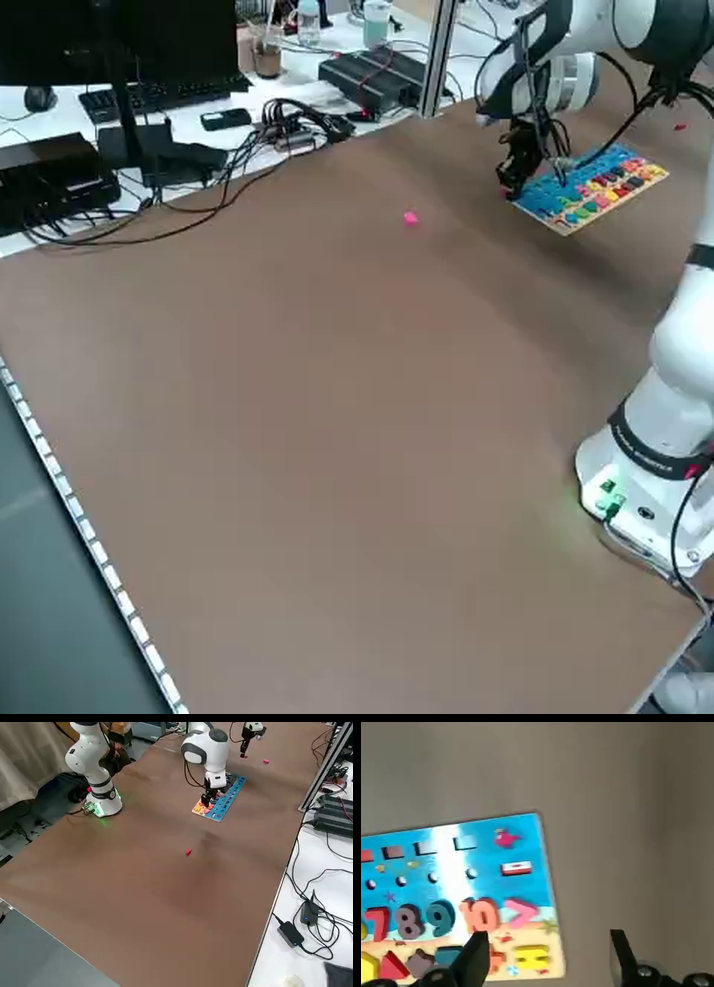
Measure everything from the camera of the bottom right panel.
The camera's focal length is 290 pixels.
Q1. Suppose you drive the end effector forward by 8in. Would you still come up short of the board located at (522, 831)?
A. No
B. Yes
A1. A

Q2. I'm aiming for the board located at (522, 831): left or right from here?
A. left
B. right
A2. A

